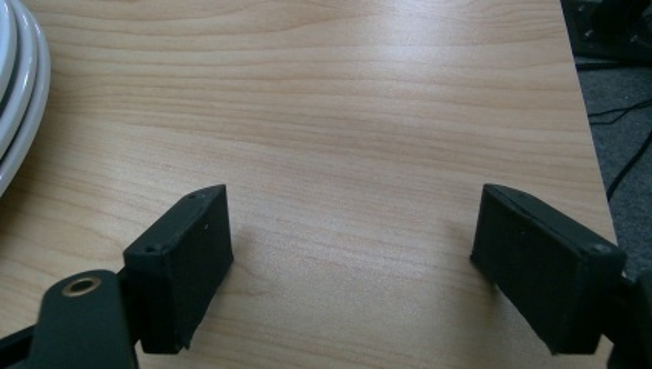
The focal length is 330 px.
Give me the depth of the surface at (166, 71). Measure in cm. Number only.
14.4
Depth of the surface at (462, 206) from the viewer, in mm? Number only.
115
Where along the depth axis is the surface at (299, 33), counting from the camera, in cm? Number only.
15.5
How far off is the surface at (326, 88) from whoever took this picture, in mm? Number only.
139
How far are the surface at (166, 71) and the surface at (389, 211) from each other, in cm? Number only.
11.2
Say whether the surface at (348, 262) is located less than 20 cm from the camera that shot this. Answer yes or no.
Yes
